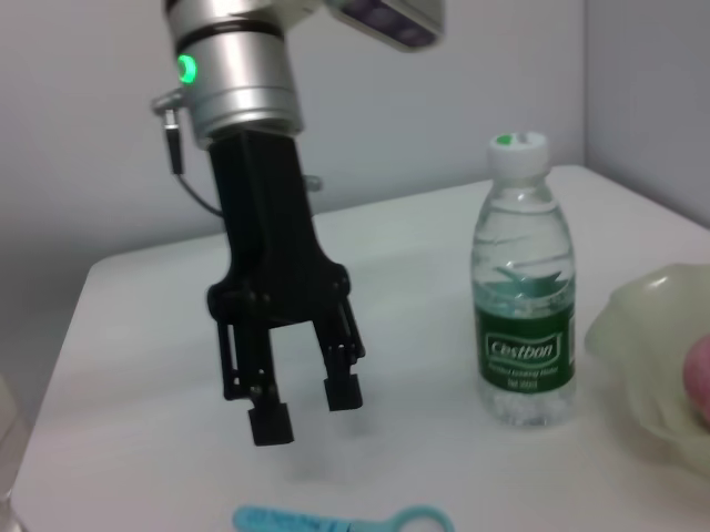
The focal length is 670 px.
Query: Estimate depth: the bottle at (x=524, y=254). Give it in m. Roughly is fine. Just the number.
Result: 0.37
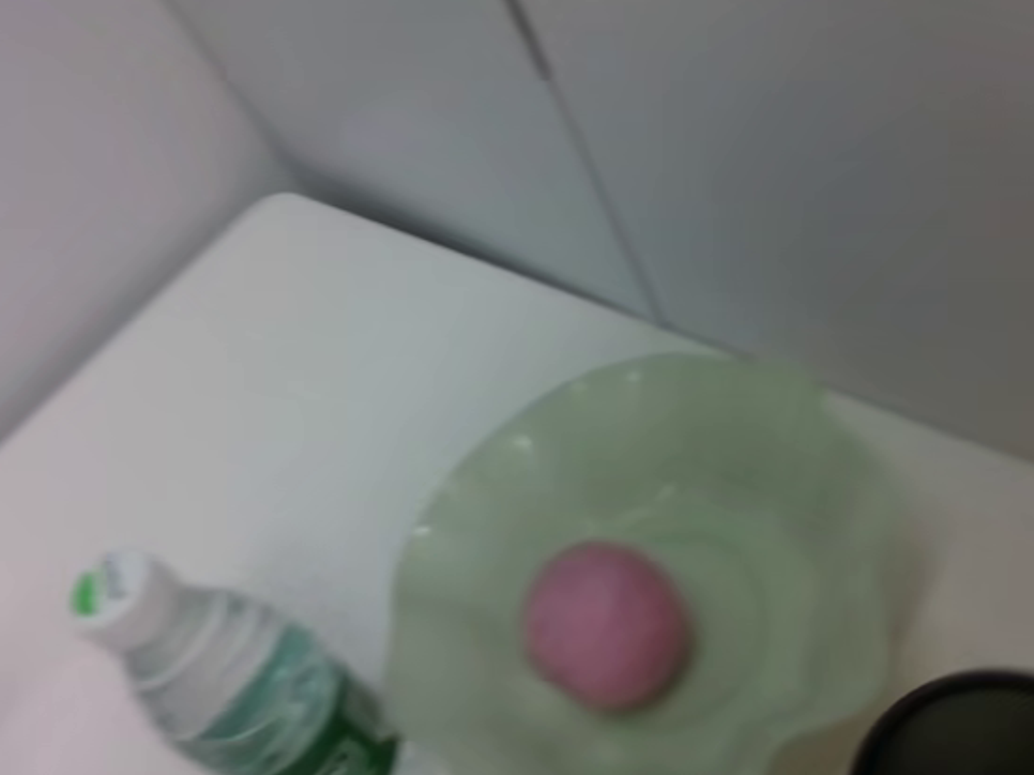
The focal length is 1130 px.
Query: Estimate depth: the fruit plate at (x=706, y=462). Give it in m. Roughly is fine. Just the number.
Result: 0.51
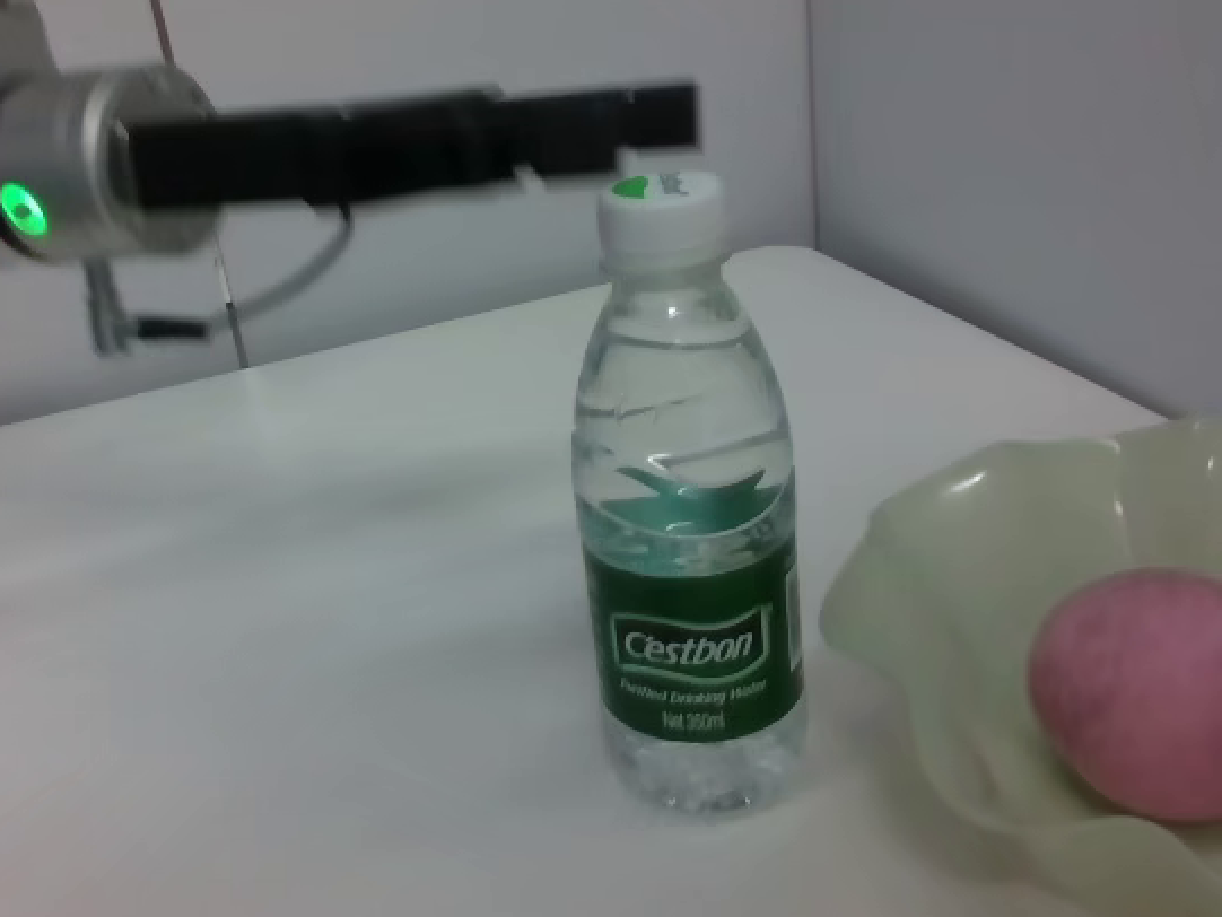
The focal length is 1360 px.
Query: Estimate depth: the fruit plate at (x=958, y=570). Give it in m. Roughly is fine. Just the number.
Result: 0.42
